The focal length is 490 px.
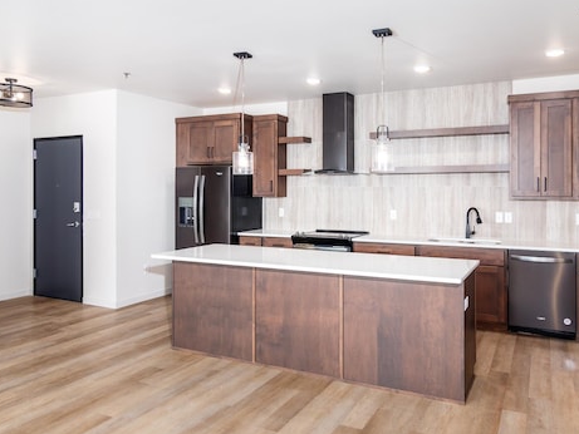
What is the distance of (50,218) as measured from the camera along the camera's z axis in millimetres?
6429

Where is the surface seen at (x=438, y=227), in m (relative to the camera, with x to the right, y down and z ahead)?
(1.69, 0.12, 5.51)

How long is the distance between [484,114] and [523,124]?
1.88 ft

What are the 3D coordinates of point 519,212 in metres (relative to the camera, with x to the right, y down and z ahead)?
(2.45, -0.05, 5.14)

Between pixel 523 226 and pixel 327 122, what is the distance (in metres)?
2.48

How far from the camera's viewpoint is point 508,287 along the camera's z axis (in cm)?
461

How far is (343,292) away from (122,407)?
1617mm

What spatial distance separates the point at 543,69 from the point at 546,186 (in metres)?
1.13

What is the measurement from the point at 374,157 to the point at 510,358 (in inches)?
81.0

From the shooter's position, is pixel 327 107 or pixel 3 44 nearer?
pixel 3 44

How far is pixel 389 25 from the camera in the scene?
355 cm

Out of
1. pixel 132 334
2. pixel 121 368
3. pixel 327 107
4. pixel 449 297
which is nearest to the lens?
pixel 449 297

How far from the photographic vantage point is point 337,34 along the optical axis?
375 centimetres

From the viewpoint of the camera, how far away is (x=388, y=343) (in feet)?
10.9

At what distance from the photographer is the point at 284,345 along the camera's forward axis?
373cm

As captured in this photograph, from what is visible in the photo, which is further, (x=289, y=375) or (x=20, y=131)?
(x=20, y=131)

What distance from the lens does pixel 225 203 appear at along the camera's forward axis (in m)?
5.98

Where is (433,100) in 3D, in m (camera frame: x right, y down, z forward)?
(1.63, -1.31, 5.53)

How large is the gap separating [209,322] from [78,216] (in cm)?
297

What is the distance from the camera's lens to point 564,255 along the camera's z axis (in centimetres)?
435

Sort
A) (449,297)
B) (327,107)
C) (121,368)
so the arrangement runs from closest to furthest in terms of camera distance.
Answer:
(449,297), (121,368), (327,107)

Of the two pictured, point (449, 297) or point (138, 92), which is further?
point (138, 92)

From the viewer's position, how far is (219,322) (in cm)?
404
